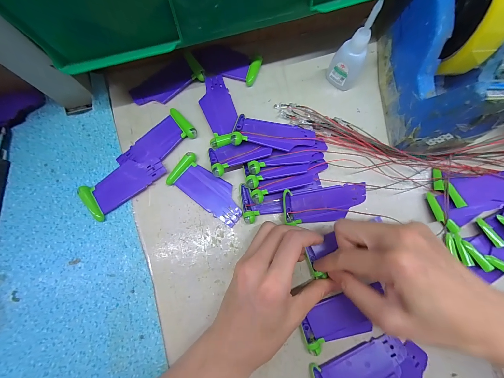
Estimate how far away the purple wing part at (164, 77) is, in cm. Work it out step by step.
Edge pixels: (136, 104), (198, 61)
Physical size ~ 9.1 cm
Size in pixels = sqrt((198 - 136)**2 + (104 - 61)**2) = 75 px
Focal length ~ 220 px
Depth = focal length * physical size / size in pixels = 220 * 9.1 / 75 = 26.7 cm
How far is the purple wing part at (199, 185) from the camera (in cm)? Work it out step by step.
Edge pixels: (175, 165), (241, 216)
Physical size ~ 9.1 cm
Size in pixels = sqrt((241 - 175)**2 + (216 - 165)**2) = 83 px
Depth = focal length * physical size / size in pixels = 220 * 9.1 / 83 = 24.1 cm
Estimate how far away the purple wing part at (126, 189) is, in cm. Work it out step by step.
Edge pixels: (91, 214), (160, 161)
Physical size ~ 9.6 cm
Size in pixels = sqrt((160 - 91)**2 + (214 - 161)**2) = 87 px
Depth = focal length * physical size / size in pixels = 220 * 9.6 / 87 = 24.3 cm
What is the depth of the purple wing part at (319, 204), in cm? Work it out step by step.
Edge pixels: (282, 207), (365, 200)
Physical size ~ 8.9 cm
Size in pixels = sqrt((365 - 282)**2 + (207 - 200)**2) = 83 px
Depth = focal length * physical size / size in pixels = 220 * 8.9 / 83 = 23.6 cm
